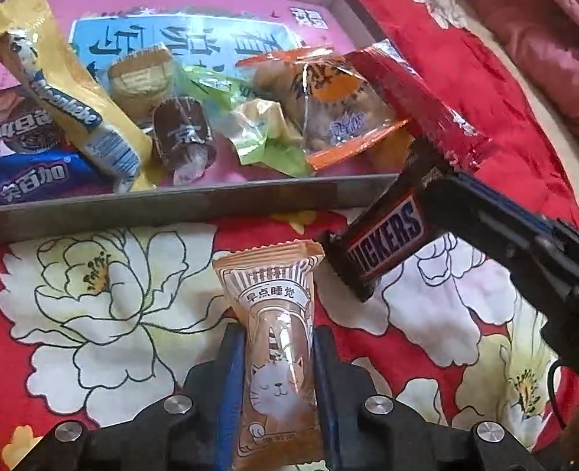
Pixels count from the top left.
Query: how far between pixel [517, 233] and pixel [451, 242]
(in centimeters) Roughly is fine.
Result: 12 centimeters.
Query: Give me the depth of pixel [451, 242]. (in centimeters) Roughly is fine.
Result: 22 centimeters.
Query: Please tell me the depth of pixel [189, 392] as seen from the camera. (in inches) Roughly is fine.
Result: 3 inches.
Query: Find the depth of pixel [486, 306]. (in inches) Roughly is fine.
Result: 8 inches.
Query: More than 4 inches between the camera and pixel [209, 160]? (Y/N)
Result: Y.
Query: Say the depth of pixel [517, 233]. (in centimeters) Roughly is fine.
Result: 11 centimeters.
